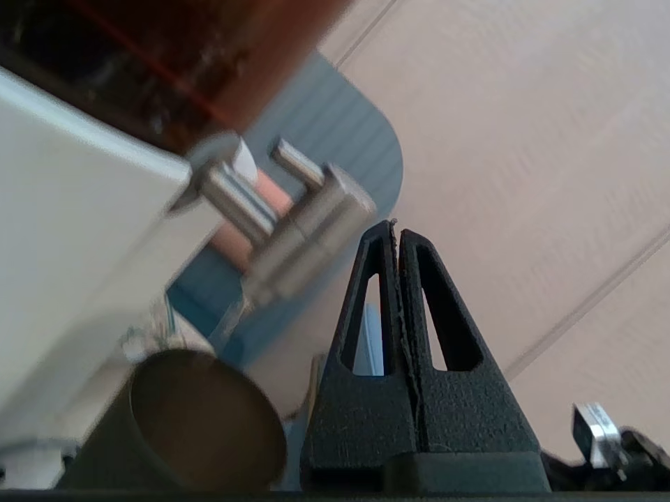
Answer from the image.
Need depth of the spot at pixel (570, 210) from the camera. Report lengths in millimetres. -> 887 mm
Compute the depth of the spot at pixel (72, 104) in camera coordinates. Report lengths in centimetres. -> 13 cm
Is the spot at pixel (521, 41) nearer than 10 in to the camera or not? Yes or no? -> no
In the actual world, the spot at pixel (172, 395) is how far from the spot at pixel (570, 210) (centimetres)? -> 88 cm
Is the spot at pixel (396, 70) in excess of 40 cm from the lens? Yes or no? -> yes
